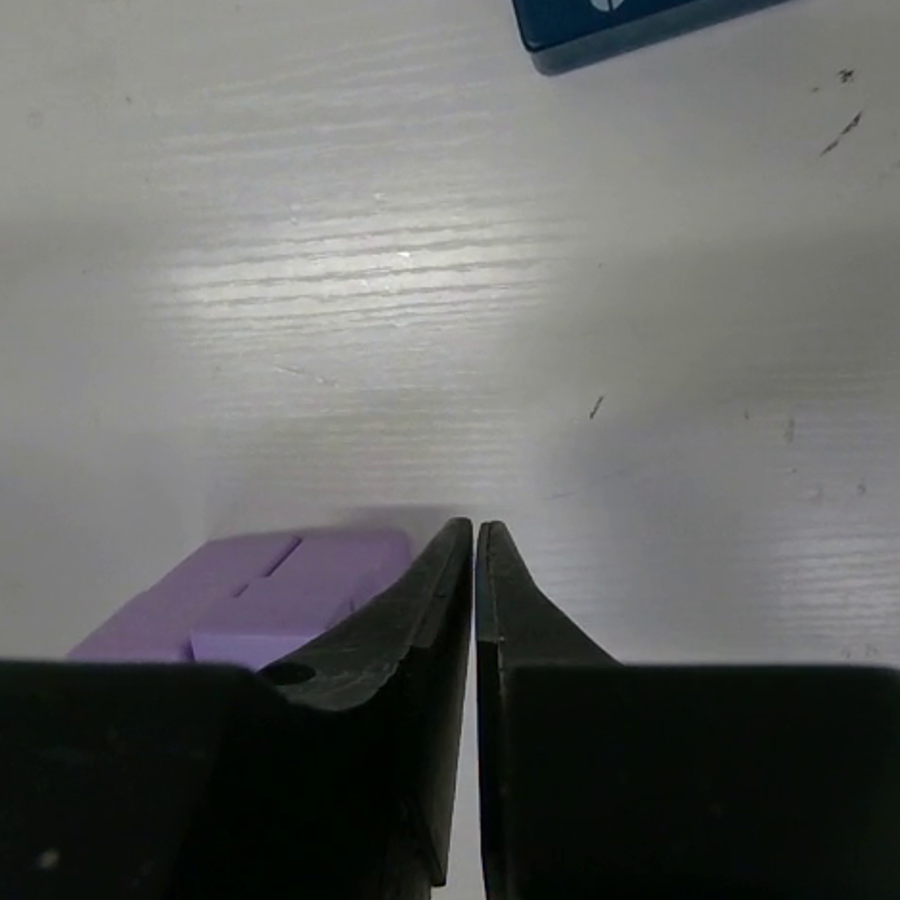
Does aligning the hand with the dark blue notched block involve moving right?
yep
